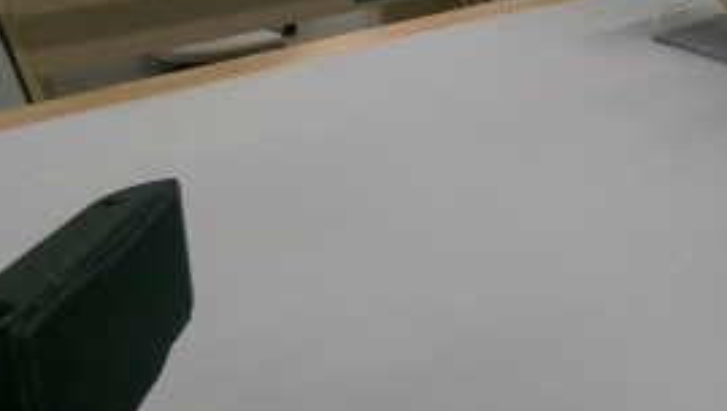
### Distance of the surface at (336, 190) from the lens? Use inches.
11.2 in

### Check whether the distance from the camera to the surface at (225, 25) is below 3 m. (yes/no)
yes

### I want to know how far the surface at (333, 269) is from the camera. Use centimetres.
23.8 cm

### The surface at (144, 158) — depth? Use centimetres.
33.1 cm

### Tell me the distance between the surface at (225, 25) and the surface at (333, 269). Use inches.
52.5 in

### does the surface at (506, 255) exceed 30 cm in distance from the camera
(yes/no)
no

